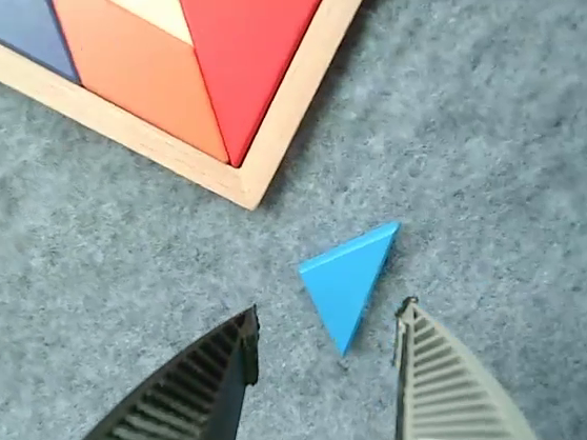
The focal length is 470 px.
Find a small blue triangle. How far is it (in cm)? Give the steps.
Position in the image: (348, 276)
Edge pixels: (306, 260), (372, 289)
Apparent size = √((372 − 306)² + (289 − 260)²) = 72 px
Physical size ≈ 2.3 cm
Distance from the camera = focal length × physical size ÷ apparent size = 470 × 2.3 ÷ 72 = 15.0 cm
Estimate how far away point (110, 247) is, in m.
0.162
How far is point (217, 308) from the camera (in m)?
0.164
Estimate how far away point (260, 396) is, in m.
0.171
